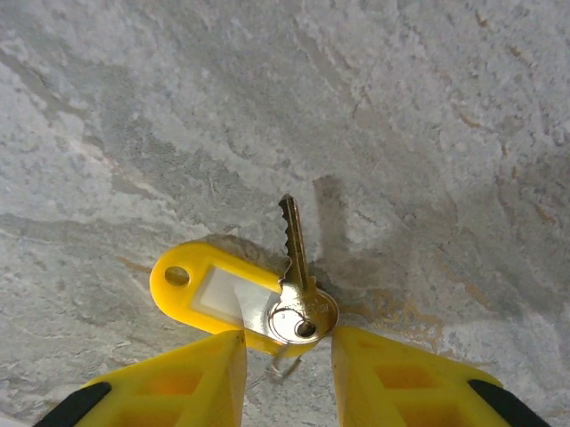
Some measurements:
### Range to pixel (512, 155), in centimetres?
It's about 8.4 cm away.

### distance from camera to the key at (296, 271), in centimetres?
Around 8.8 cm.

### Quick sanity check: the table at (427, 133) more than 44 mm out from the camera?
Yes.

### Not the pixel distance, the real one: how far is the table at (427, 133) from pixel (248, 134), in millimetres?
My estimate is 41 mm.

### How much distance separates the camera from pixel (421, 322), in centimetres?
Its depth is about 10.0 cm.

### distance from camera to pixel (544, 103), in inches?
Estimated at 3.2 in.

